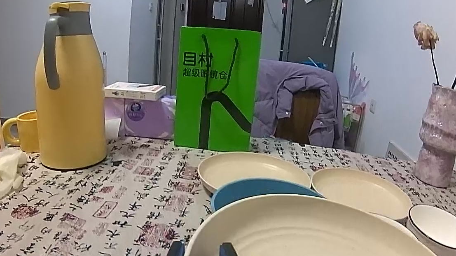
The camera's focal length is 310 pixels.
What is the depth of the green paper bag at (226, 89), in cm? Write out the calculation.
Physical size ~ 16.7 cm
Opposite edges: (177, 86), (255, 92)
Apparent size = sqrt((255 - 177)**2 + (92 - 86)**2) = 78 px
Depth = focal length * physical size / apparent size = 310 * 16.7 / 78 = 66.4 cm
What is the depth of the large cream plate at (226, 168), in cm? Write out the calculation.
Physical size ~ 19.0 cm
Opposite edges: (198, 173), (299, 168)
Apparent size = sqrt((299 - 198)**2 + (173 - 168)**2) = 101 px
Depth = focal length * physical size / apparent size = 310 * 19.0 / 101 = 58.3 cm
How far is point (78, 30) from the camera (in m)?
0.472
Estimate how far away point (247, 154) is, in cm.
60.8
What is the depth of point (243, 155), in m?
0.609
